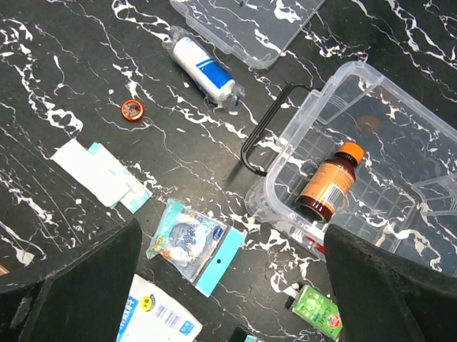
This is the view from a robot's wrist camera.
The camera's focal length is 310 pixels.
<question>What distance separates the small green carton near <312, 306> from the camera? Round it.</question>
<answer>About 35 centimetres.</answer>
<question>How far should you strafe to line up with the small green carton near <312, 306>? Round it.</question>
<answer>Right by 9 centimetres.</answer>
